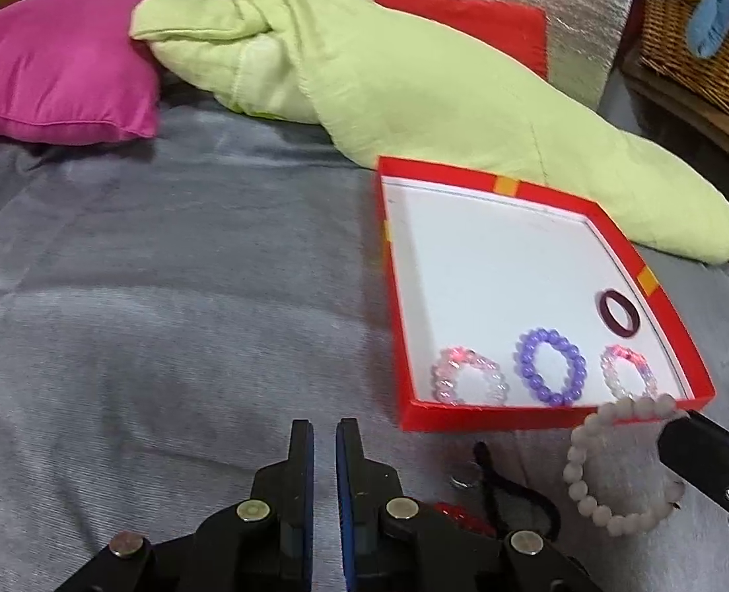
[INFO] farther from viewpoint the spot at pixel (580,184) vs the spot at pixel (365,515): spot at pixel (580,184)
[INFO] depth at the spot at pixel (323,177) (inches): 15.4
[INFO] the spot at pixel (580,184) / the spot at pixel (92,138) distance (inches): 21.3
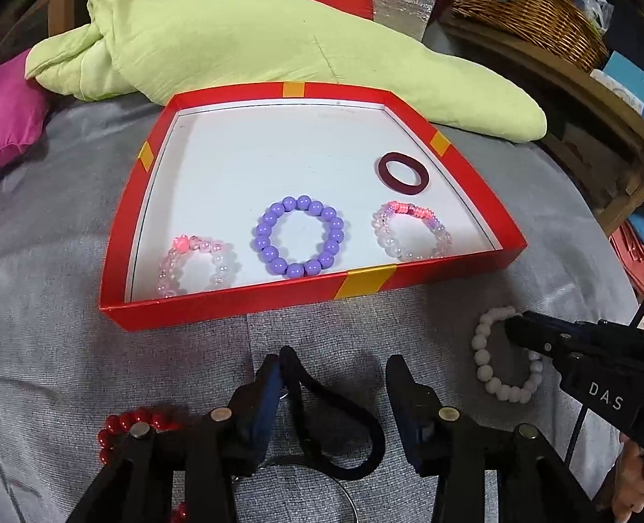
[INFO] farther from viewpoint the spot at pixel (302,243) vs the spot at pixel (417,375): spot at pixel (302,243)
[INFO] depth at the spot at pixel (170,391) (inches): 4.2
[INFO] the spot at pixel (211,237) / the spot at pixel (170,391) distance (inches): 3.7
